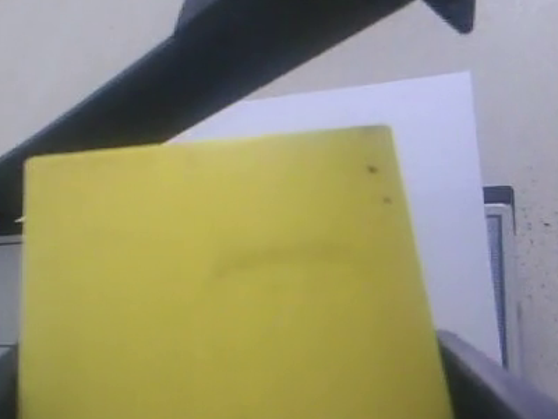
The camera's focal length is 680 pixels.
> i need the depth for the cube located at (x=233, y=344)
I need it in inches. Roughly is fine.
It's roughly 4 inches from the lens.
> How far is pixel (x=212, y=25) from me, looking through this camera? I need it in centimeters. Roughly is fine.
Looks like 16 centimeters.
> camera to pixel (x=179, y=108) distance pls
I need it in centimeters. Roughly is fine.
19 centimeters, roughly.
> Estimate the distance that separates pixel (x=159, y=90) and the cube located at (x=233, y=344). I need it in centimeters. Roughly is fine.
Straight line: 10 centimeters.
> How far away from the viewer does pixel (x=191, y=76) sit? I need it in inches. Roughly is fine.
It's about 7 inches away.
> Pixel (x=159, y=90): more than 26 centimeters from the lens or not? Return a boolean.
false
